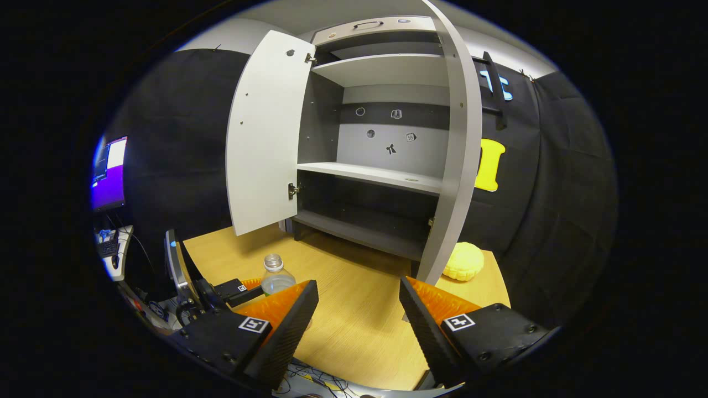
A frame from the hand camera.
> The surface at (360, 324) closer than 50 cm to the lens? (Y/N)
Y
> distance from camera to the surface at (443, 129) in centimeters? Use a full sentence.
From where the picture was taken, the surface at (443, 129) is about 53.6 cm away.
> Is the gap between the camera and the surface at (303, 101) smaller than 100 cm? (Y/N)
Y
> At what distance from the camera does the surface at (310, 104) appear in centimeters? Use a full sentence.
From the viewpoint of this photo, the surface at (310, 104) is 54.1 cm away.
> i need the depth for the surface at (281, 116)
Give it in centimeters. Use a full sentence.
The surface at (281, 116) is at a depth of 45.4 cm.
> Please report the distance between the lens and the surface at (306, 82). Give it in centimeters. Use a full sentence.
Measured from the camera, the surface at (306, 82) is 47.5 cm away.
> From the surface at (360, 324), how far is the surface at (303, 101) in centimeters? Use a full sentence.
The surface at (360, 324) and the surface at (303, 101) are 79.0 cm apart.
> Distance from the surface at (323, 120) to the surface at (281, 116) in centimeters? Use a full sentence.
The 3D distance between the surface at (281, 116) and the surface at (323, 120) comes to 22.0 cm.
